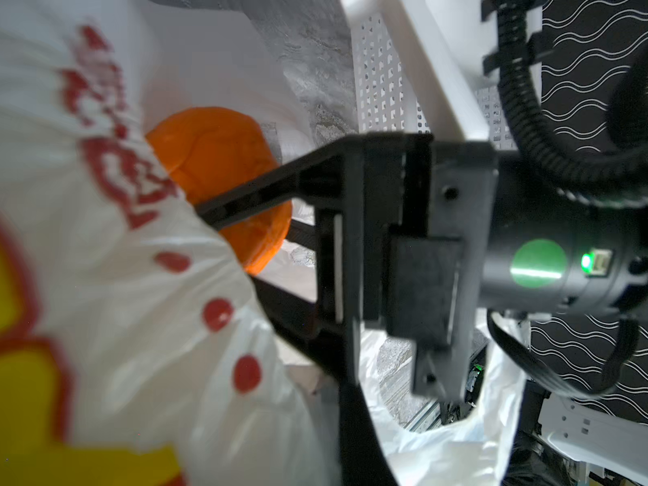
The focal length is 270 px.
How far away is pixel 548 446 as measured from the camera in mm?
403

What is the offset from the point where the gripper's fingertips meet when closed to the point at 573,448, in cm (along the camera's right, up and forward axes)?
(34.1, -22.1, 27.0)

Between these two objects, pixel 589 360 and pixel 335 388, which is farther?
pixel 589 360

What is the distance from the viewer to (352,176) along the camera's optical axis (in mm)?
86

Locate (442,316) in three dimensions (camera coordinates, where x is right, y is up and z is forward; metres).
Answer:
(0.040, -0.022, 0.089)

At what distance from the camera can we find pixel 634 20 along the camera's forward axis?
16.13 inches

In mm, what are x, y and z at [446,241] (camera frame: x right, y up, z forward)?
(38, 1, 81)

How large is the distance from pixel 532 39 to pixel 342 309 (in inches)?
4.38

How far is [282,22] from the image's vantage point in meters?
0.237

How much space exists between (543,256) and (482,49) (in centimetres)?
9.2

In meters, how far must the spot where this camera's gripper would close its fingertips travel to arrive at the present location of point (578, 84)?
0.714

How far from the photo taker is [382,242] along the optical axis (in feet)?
0.292

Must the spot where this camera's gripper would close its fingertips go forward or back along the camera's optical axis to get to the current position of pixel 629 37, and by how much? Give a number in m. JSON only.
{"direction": "forward", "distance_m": 0.322}

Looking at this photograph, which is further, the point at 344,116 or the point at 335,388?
the point at 344,116

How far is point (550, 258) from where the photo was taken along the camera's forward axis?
0.285 feet

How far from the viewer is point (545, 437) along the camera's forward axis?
39.4cm

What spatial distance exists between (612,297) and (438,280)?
6.6cm

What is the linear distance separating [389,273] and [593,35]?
0.705 m

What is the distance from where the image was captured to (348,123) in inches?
11.37

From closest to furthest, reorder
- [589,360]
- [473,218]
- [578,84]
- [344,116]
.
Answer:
1. [473,218]
2. [344,116]
3. [578,84]
4. [589,360]

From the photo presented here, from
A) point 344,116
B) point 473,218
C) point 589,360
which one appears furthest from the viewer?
point 589,360

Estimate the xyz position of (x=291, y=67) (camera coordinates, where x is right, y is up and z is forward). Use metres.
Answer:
(-0.029, 0.152, 0.247)

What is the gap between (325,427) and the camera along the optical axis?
0.226ft

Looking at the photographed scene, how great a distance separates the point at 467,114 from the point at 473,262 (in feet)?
0.148

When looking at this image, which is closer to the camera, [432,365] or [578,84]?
[432,365]

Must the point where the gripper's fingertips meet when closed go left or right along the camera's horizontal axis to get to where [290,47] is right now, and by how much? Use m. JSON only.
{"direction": "left", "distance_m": 0.036}

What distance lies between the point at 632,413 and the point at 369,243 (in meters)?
0.858
